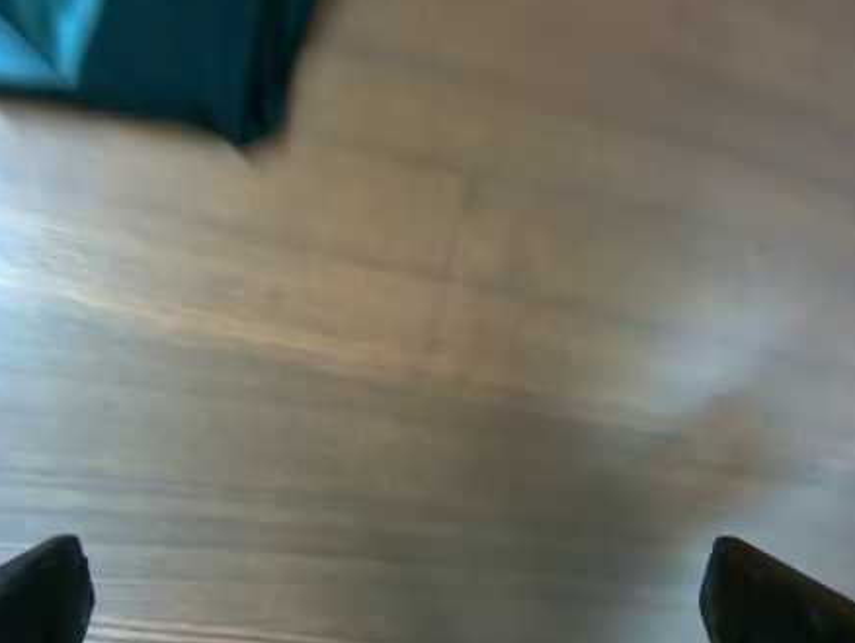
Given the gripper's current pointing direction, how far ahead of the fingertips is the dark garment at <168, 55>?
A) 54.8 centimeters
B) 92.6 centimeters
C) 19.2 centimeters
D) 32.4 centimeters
C
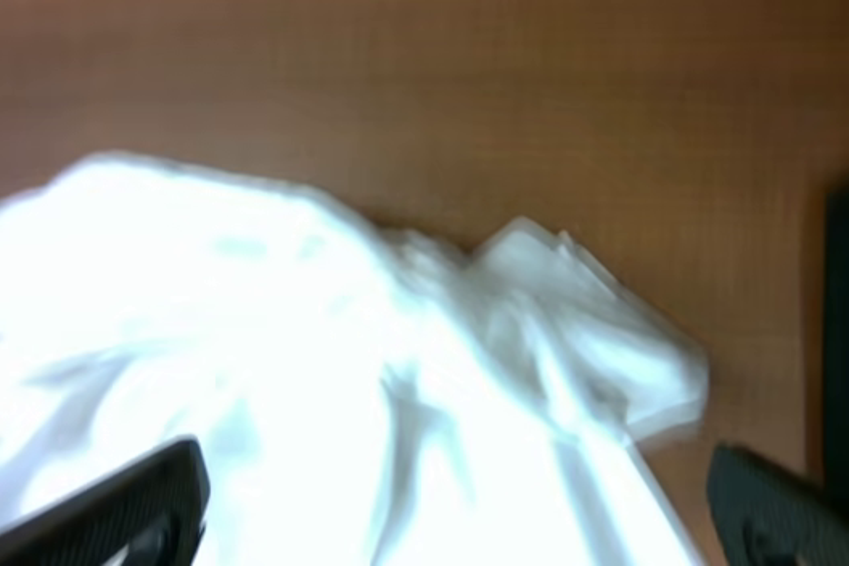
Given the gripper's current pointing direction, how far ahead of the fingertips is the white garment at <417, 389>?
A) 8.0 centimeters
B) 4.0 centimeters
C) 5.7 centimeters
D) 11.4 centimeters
D
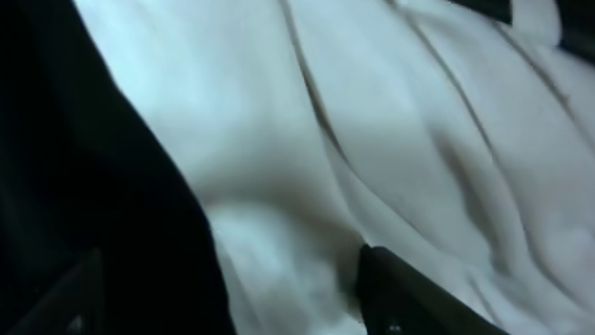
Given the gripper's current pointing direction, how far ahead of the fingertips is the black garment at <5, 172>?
2.5 centimeters.
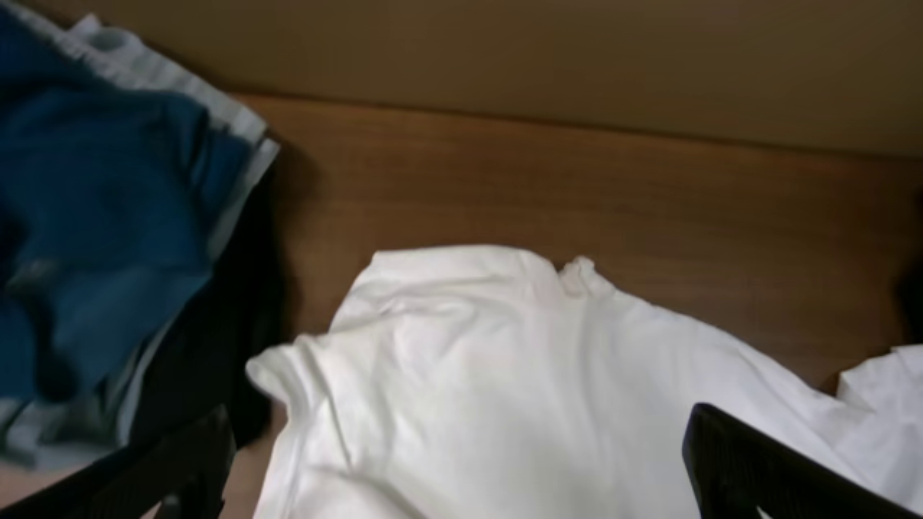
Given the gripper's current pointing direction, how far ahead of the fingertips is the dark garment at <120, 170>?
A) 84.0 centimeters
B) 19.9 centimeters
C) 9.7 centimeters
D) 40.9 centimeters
B
